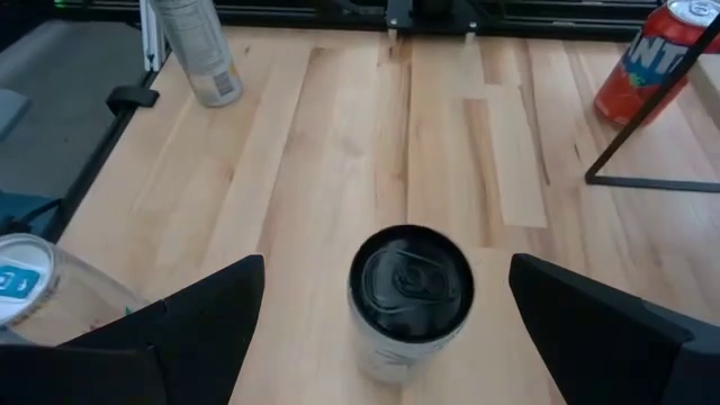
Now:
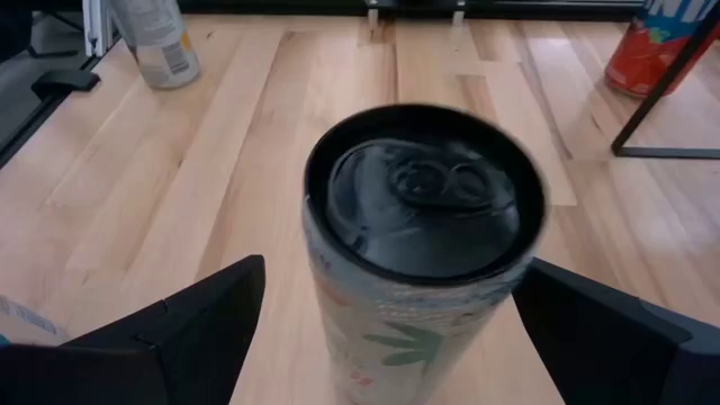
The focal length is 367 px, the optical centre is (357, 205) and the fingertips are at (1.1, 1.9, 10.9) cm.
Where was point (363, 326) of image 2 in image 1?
[374, 347]
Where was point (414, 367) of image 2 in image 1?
[402, 367]
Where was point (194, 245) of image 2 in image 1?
[247, 247]
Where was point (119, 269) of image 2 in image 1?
[194, 266]
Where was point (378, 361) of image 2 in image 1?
[382, 362]
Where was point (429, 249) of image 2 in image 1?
[410, 320]
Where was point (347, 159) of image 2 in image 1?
[373, 258]
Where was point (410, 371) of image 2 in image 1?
[400, 368]
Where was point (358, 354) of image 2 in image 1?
[370, 356]
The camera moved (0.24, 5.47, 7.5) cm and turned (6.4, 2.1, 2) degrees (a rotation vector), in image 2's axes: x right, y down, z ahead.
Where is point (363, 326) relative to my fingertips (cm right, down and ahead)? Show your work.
Same point in image 1: (374, 347)
Lens distortion: small
Corrected for the turn = (374, 347) rotated by (-6.4, -2.1, -2) degrees = (367, 396)
Disparity in y = 396 − 326 = 70 px
Pixels from centre = 396 − 205 = 191 px
Depth = (focal length × move down − pixels from centre × move ahead) / disparity = (367 × 5.47 − 191 × 7.5) / 70 = (2007.49 − 1432.5) / 70 = 574.99 / 70 = 8.2 cm
Right of the camera = (x − centre x) × depth / focal length = (363 − 357) × 8.2 / 367 = 0.1 cm
Down from the camera = (y − centre y) × depth / focal length = (326 − 205) × 8.2 / 367 = 2.7 cm
From the fingertips = (right, down, depth) − fingertips = (0.1, 2.7, 8.2) − (1.1, 1.9, 10.9) = (-1.0, 0.8, -2.7) cm
Between the fingers? maybe
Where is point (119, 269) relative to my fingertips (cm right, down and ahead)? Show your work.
Same point in image 1: (194, 266)
Lens distortion: small
Corrected for the turn = (194, 266) rotated by (-6.4, -2.1, -2) degrees = (176, 317)
Disparity in x = 176 − 119 = 57 px
Pixels from centre = 176 − 357 = -181 px
Depth = (focal length × move right − pixels from centre × move ahead) / disparity = (367 × 0.24 − (-181) × 7.5) / 57 = (88.08 − (-1357.5)) / 57 = 1445.58 / 57 = 25.4 cm
Right of the camera ≈ -16.7 cm
Down from the camera ≈ 4.5 cm
From the fingertips = (right, down, depth) − fingertips = (-16.7, 4.5, 25.4) − (1.1, 1.9, 10.9) = (-17.8, 2.6, 14.5) cm
Between the fingers? no
